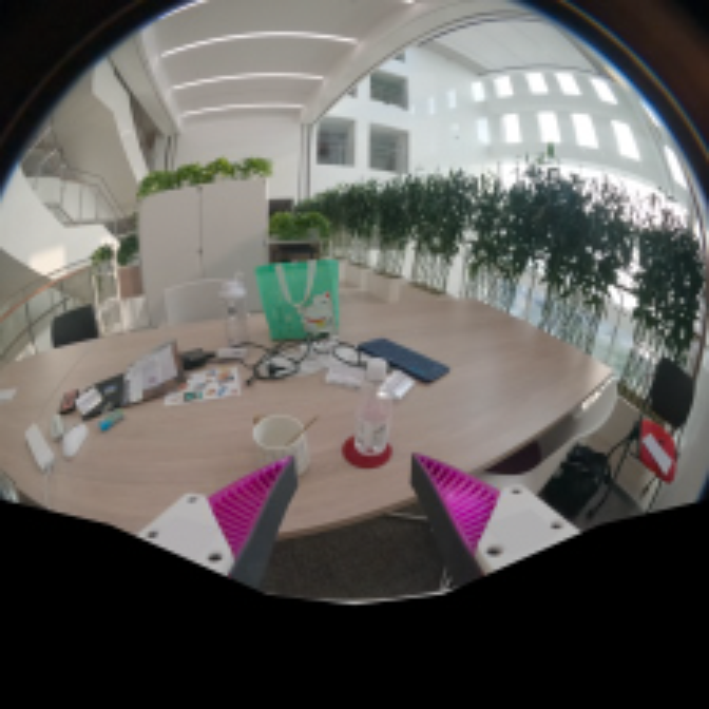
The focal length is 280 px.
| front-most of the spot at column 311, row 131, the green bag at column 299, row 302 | green bag at column 299, row 302 |
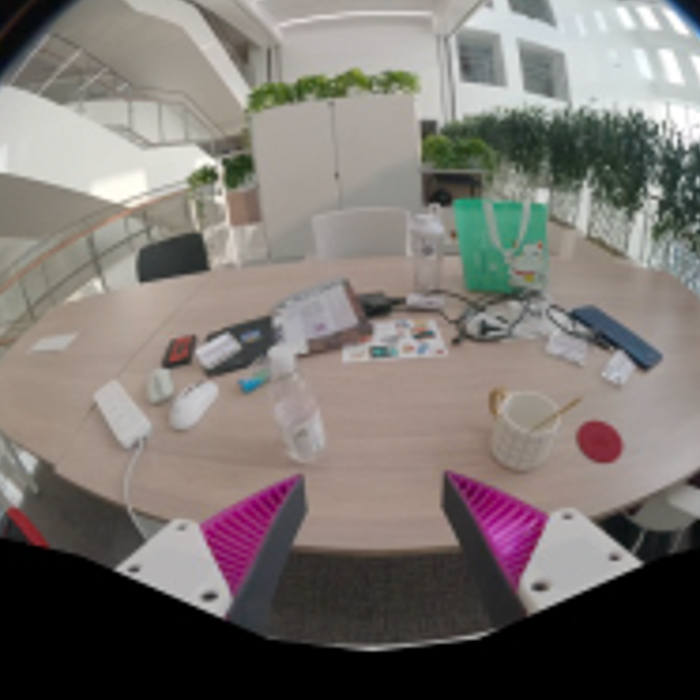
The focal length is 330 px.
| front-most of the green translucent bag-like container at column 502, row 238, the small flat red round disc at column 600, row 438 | small flat red round disc |
